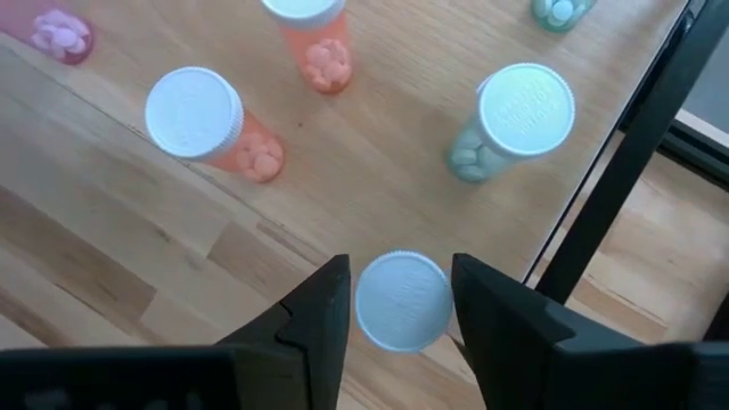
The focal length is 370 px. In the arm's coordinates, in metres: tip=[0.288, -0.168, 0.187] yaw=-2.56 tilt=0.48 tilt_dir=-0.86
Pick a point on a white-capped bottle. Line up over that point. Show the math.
White-capped bottle: at (401, 301)
Going straight down, the gripper lands at: (407, 268)
Gap right in the picture: about -0.002 m
Gap up in the picture: about -0.008 m
Picture right, in the arm's axes = (cos(yaw), sin(yaw)) = (cos(-2.56), sin(-2.56)) = (-0.836, -0.549)
Picture up, in the arm's axes = (-sin(yaw), cos(yaw)) = (0.549, -0.836)
Move = gap right * picture right + gap up * picture up = -0.002 * (-0.836, -0.549) + (-0.008) * (0.549, -0.836) = (-0.003, 0.008) m
Goal = tip + move = (0.288, -0.168) + (-0.003, 0.008) = (0.285, -0.160) m
Length of the move = sqrt((-0.003)^2 + 0.008^2) = 0.009 m
Lined up before the move (within 0.02 m)? 0.009 < 0.02, so yes
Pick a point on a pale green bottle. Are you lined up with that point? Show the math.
Pale green bottle: at (518, 114)
Going straight down, the gripper lands at: (407, 268)
Gap right in the picture: about 0.031 m
Gap up in the picture: about 0.042 m
Picture right, in the arm's axes = (cos(yaw), sin(yaw)) = (cos(-2.56), sin(-2.56)) = (-0.836, -0.549)
Picture up, in the arm's axes = (-sin(yaw), cos(yaw)) = (0.549, -0.836)
Move = gap right * picture right + gap up * picture up = 0.031 * (-0.836, -0.549) + 0.042 * (0.549, -0.836) = (-0.003, -0.052) m
Goal = tip + move = (0.288, -0.168) + (-0.003, -0.052) = (0.285, -0.220) m
Length of the move = sqrt((-0.003)^2 + (-0.052)^2) = 0.052 m
Lined up (within 0.02 m)? 0.052 >= 0.02, so no
